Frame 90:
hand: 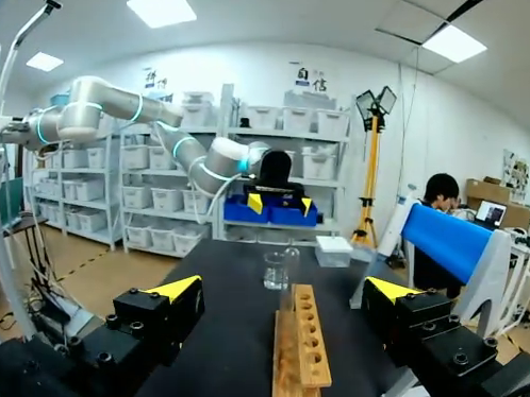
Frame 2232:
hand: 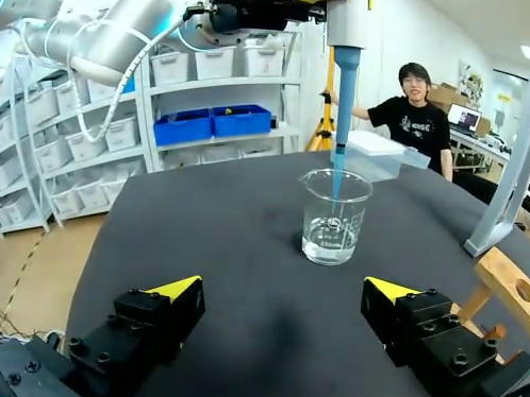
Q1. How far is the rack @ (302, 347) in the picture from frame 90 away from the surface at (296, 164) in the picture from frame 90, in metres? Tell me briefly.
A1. 2.12 metres

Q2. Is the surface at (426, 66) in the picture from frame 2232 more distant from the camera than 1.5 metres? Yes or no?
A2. yes

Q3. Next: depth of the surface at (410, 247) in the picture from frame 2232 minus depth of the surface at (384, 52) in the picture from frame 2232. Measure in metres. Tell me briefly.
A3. Close to -1.75 metres.

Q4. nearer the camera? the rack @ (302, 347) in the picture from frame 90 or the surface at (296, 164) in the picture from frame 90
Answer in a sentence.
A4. It looks like the rack @ (302, 347) in the picture from frame 90 is nearer.

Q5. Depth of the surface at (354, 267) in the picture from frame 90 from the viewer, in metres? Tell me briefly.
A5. 0.67 metres.

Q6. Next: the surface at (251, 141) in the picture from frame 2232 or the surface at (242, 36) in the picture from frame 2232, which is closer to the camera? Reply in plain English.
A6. Looks like the surface at (242, 36) in the picture from frame 2232.

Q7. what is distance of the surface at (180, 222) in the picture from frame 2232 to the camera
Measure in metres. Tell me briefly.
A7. 0.29 metres, roughly.

